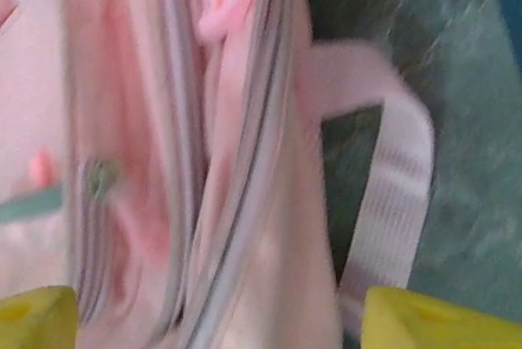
The pink strap located at (x=347, y=77) is the target. How far do I shift sideways and vertically to align? Shift it 39mm right and 8mm up.
Under 57mm from my fingertips to the bag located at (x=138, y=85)? True or false? False.
how far do I still have to push forward to be even with the pink strap located at (x=347, y=77) 86mm or so.
